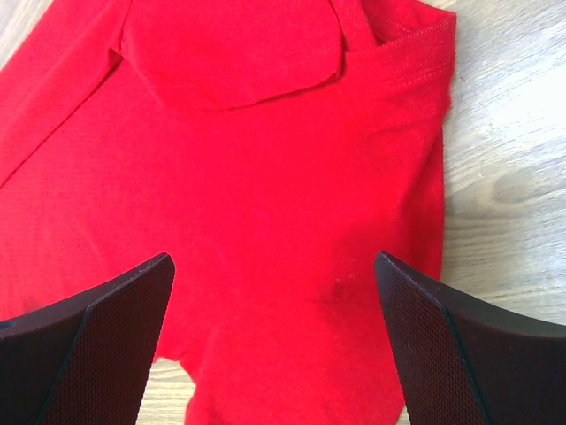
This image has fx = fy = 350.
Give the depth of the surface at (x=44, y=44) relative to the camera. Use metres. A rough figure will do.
0.34 metres.
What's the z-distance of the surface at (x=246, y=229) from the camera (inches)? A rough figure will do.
9 inches.
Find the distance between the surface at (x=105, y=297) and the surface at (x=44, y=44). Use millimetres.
358 millimetres.
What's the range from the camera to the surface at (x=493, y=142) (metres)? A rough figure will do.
0.15 metres.
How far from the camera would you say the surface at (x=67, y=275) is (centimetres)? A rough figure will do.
37 centimetres.
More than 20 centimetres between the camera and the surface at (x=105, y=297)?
No.
